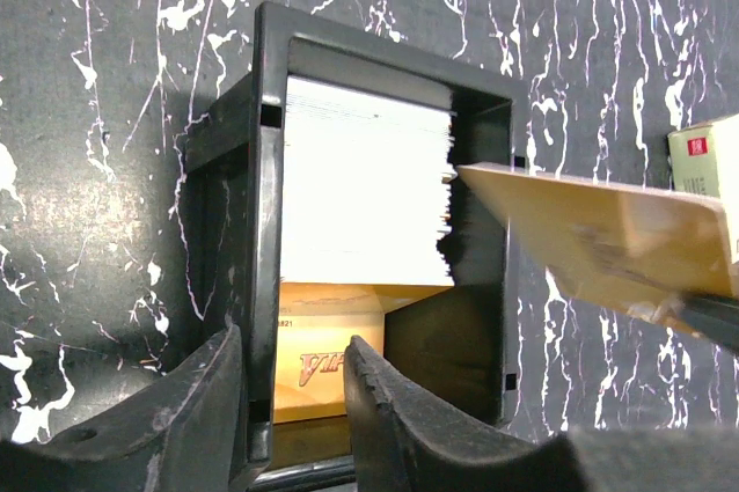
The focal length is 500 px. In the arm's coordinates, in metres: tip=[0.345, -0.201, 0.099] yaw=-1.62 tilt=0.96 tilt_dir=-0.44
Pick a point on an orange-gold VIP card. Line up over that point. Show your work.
Orange-gold VIP card: at (628, 242)
Spot straight below the gripper: (277, 339)
Offset right in the image ≈ 0.044 m
Offset up in the image ≈ 0.028 m
Image right, in the arm's axes = (cos(yaw), sin(yaw)) = (cos(-1.62), sin(-1.62)) = (-0.049, -0.999)
Image up, in the arm's axes = (-sin(yaw), cos(yaw)) = (0.999, -0.049)
Move = offset right × image right + offset up × image up = 0.044 × (-0.049, -0.999) + 0.028 × (0.999, -0.049) = (0.026, -0.045) m
New position = tip + move = (0.345, -0.201) + (0.026, -0.045) = (0.371, -0.246) m
Distance to move = √(0.026² + (-0.045)²) = 0.052 m
Lined up before moving (within 0.02 m)? 0.052 ≥ 0.02, so no
